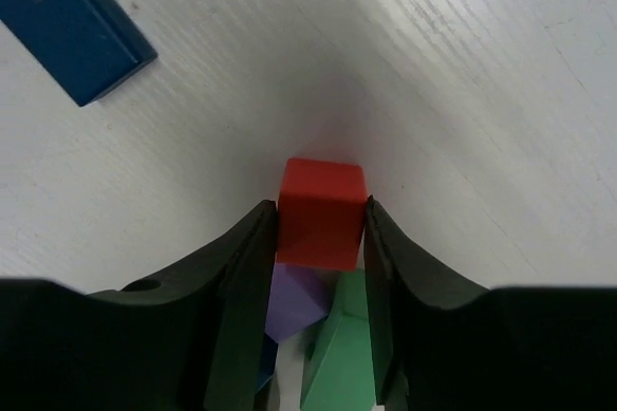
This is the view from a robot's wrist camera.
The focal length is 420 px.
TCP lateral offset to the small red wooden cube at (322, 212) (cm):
0.1 right
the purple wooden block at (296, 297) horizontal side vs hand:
left
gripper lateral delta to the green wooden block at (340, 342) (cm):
0.7 right
